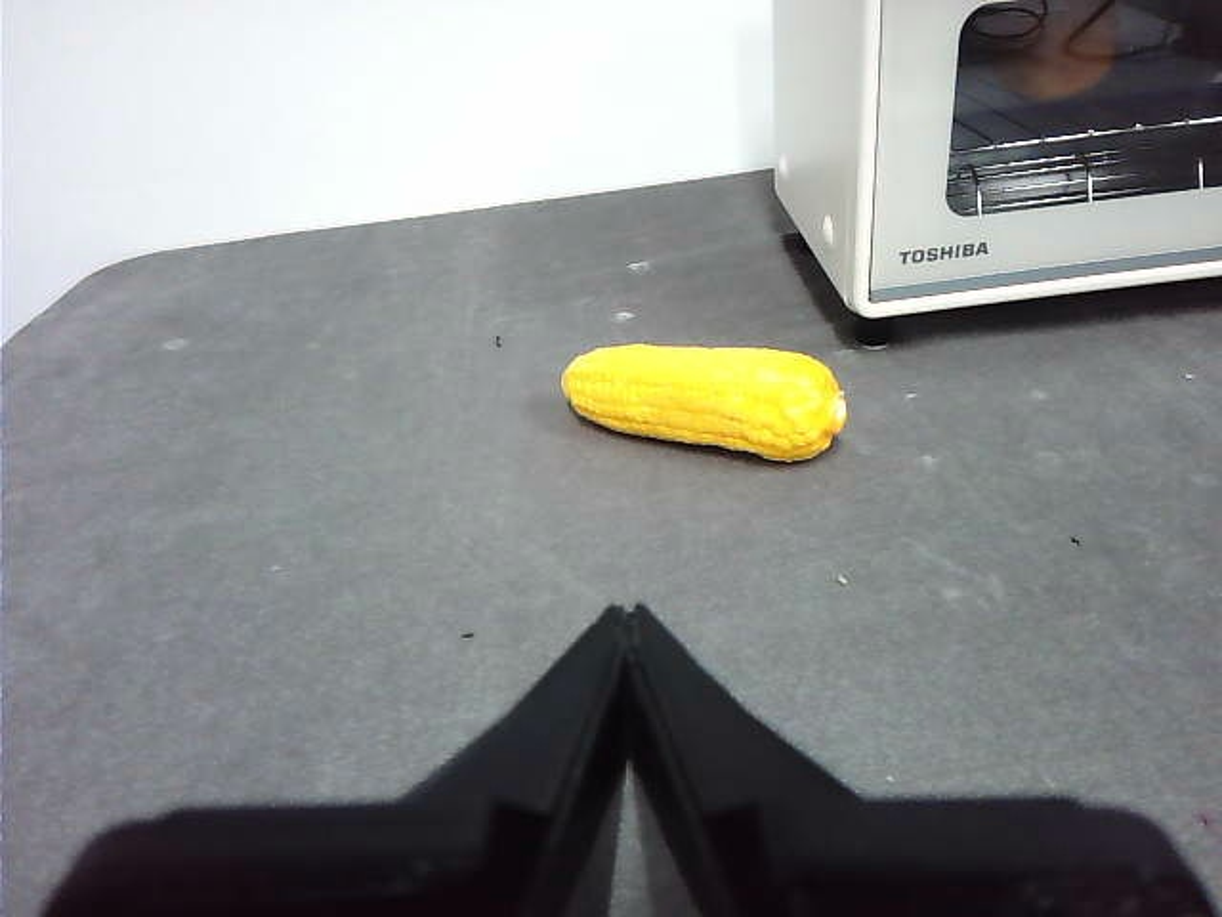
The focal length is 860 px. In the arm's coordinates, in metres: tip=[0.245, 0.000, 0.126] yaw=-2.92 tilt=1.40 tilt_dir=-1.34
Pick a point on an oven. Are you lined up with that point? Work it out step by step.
Oven: pixel (1030, 146)
Going straight down, the gripper lands: below the picture
Offset right in the picture ≈ 0.176 m
Offset up in the picture ≈ 0.303 m
Picture right, in the arm's axes = (cos(yaw), sin(yaw)) = (cos(-2.92), sin(-2.92)) = (-0.976, -0.220)
Picture up, in the arm's axes = (-sin(yaw), cos(yaw)) = (0.220, -0.976)
Move = offset right * picture right + offset up * picture up = 0.176 * (-0.976, -0.220) + 0.303 * (0.220, -0.976) = (-0.105, -0.334) m
New position = tip + move = (0.245, 0.000) + (-0.105, -0.334) = (0.140, -0.334) m
Distance to move = sqrt((-0.105)^2 + (-0.334)^2) = 0.350 m
Lined up (within 0.02 m)? 0.350 >= 0.02, so no
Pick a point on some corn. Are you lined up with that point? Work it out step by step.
Corn: pixel (703, 402)
Going straight down, the gripper lands: below the picture
Offset right in the picture ≈ 0.025 m
Offset up in the picture ≈ 0.238 m
Picture right, in the arm's axes = (cos(yaw), sin(yaw)) = (cos(-2.92), sin(-2.92)) = (-0.976, -0.220)
Picture up, in the arm's axes = (-sin(yaw), cos(yaw)) = (0.220, -0.976)
Move = offset right * picture right + offset up * picture up = 0.025 * (-0.976, -0.220) + 0.238 * (0.220, -0.976) = (0.028, -0.238) m
New position = tip + move = (0.245, 0.000) + (0.028, -0.238) = (0.273, -0.238) m
Distance to move = sqrt(0.028^2 + (-0.238)^2) = 0.240 m
Lined up (within 0.02 m)? 0.240 >= 0.02, so no
